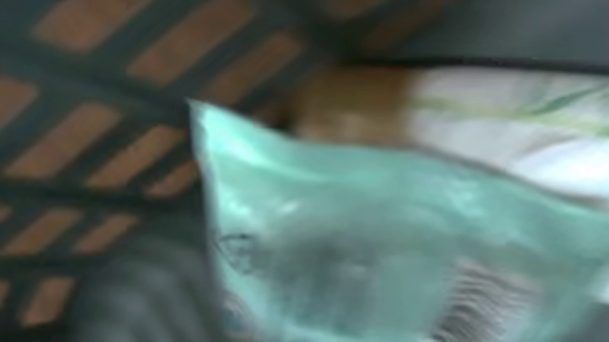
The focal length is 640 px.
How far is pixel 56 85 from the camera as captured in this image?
12.5cm

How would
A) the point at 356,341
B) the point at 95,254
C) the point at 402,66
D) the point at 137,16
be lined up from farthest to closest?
1. the point at 95,254
2. the point at 402,66
3. the point at 356,341
4. the point at 137,16

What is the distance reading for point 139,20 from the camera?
0.395 ft

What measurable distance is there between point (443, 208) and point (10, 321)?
13.5cm

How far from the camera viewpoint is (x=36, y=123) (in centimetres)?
13.2

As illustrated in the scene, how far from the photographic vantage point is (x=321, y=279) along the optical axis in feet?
0.474

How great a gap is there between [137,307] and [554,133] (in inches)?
5.65

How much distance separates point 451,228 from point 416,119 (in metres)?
0.027

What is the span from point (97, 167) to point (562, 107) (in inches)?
4.18

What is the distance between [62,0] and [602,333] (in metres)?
0.148

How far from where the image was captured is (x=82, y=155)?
148 millimetres

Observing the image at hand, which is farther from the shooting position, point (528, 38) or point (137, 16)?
point (528, 38)

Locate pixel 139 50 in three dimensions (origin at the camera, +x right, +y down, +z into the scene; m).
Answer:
(-0.030, -0.022, 0.127)

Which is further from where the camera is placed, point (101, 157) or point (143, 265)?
point (143, 265)

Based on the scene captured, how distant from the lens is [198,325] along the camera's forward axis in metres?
0.206

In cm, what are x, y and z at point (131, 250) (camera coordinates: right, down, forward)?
(-5.2, 2.5, 20.3)

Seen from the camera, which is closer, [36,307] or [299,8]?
[299,8]

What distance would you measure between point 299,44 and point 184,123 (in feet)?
0.108

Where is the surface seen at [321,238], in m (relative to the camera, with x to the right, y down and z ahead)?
(0.004, 0.015, 0.142)

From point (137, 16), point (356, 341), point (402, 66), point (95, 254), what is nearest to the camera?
point (137, 16)

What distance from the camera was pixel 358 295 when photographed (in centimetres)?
14.3

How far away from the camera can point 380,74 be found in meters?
0.164

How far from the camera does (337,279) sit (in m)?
0.144
